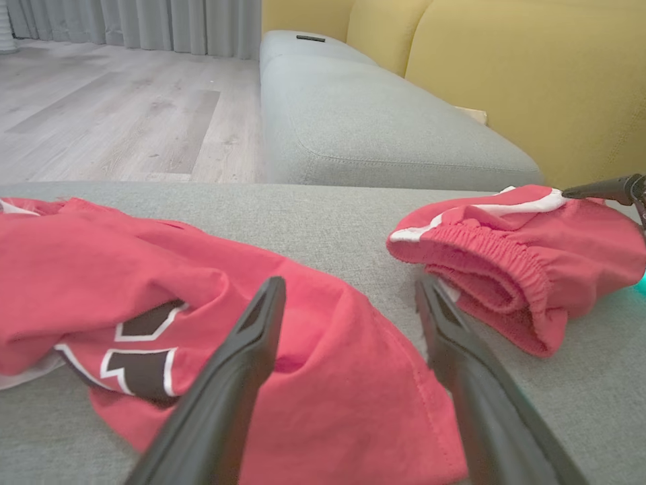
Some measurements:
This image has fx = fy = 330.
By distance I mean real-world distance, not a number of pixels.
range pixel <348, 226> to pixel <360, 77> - 87.7 centimetres
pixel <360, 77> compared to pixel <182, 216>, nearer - pixel <182, 216>
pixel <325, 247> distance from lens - 26.9 centimetres
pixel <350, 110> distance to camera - 71.7 centimetres
